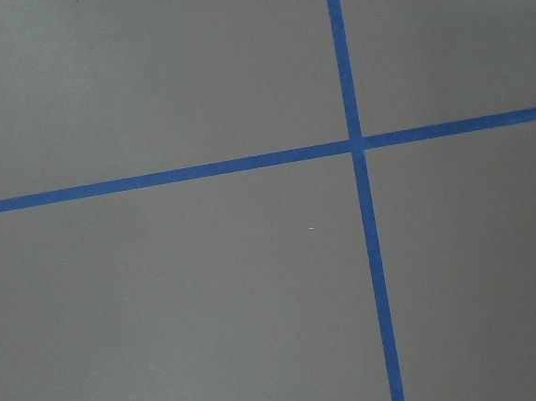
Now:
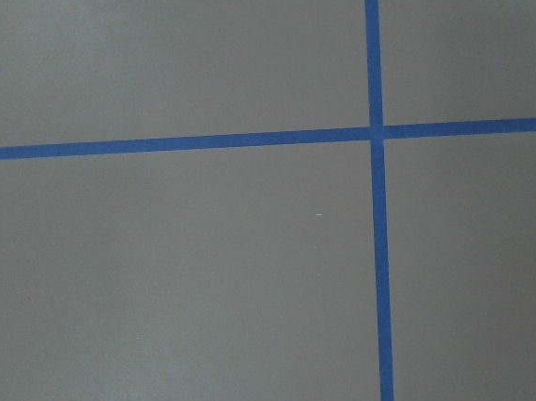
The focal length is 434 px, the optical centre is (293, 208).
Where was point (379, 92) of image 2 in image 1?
[354, 106]
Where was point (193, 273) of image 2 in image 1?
[197, 298]
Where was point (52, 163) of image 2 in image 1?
[53, 209]
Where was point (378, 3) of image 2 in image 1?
[343, 23]
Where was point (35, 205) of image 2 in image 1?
[41, 250]
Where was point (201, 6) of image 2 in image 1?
[178, 46]
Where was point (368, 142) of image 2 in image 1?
[350, 154]
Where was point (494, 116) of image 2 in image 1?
[466, 116]
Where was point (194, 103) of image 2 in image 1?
[181, 137]
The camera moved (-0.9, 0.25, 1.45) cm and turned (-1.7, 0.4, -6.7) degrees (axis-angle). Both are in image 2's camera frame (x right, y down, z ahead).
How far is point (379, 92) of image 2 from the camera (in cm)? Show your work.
Same point in image 1: (354, 106)
Lens distortion: small
Corrected for the turn = (354, 106) rotated by (1.7, -0.4, 6.7) degrees = (364, 100)
Disparity in x = 364 - 379 = -15 px
Pixels from centre = 364 - 293 = 71 px
Depth = (focal length * move right - pixels from centre * move ahead) / disparity = (434 * (-0.9) - 71 * 1.45) / (-15) = (-390.6 - 102.95) / (-15) = -493.55 / (-15) = 32.9 cm
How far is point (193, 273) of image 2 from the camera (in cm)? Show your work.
Same point in image 1: (197, 298)
Lens distortion: small
Corrected for the turn = (197, 298) rotated by (1.7, -0.4, 6.7) degrees = (185, 273)
Disparity in x = 185 - 193 = -8 px, too small to triangulate
Depth ≈ 34.0 cm
